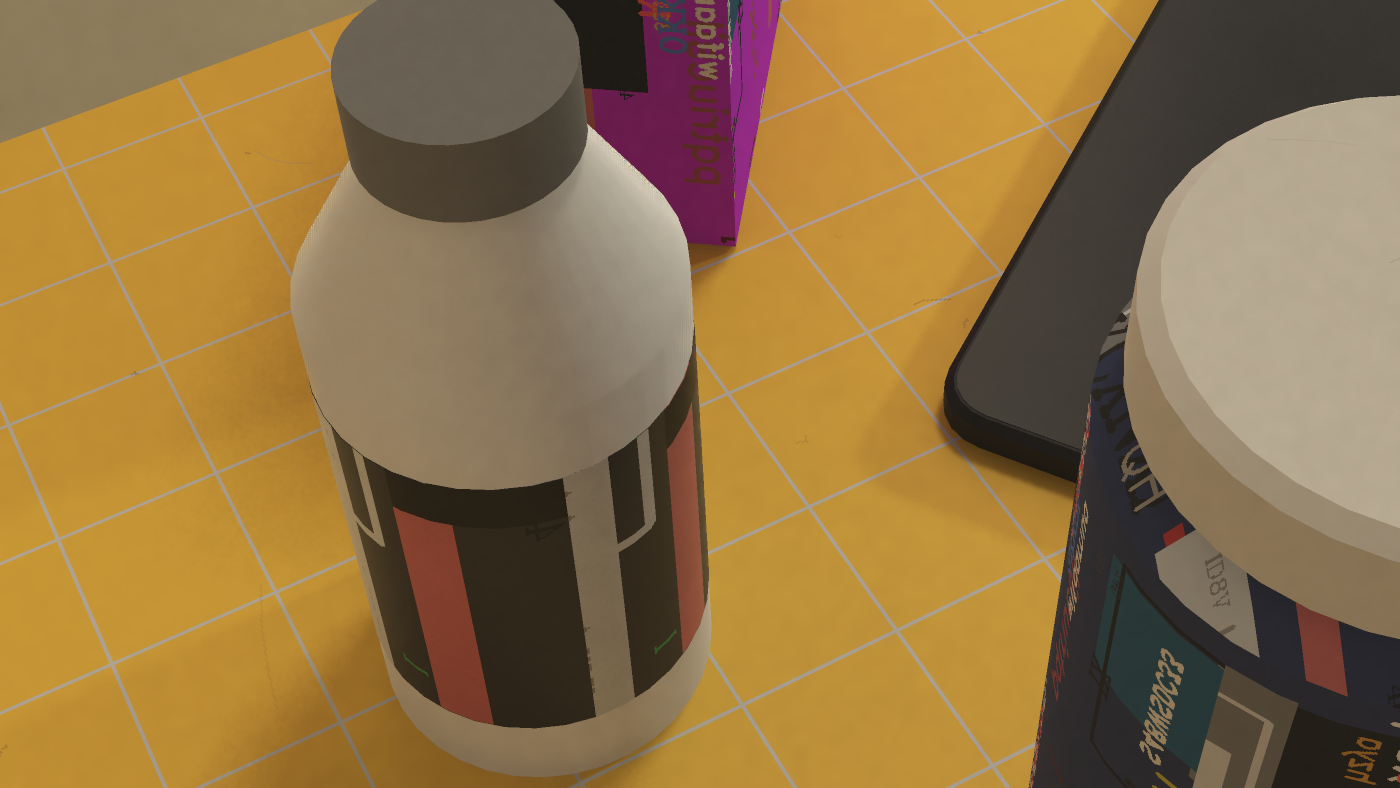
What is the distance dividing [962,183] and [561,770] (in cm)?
14.6

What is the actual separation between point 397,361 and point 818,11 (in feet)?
0.670

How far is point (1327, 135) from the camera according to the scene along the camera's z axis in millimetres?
220

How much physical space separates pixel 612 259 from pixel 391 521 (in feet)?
0.168

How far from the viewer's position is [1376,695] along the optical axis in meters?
0.202

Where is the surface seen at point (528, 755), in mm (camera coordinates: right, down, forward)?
(-26, 56, 345)

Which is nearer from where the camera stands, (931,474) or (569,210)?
(569,210)

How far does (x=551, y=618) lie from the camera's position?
316 millimetres

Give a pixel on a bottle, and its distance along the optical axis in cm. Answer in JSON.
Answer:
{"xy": [507, 391], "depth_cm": 28.0}

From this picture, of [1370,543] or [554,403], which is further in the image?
[554,403]

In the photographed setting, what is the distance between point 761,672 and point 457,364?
0.103 meters

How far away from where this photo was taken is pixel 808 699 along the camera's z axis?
0.357 m

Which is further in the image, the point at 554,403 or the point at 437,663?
the point at 437,663

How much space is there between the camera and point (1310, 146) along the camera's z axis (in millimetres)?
219

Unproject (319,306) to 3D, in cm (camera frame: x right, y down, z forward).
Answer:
(-4.9, -1.1, 28.8)

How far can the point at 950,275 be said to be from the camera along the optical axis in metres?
0.413

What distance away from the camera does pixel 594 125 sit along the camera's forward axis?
0.399 meters

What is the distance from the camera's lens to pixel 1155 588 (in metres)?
0.214
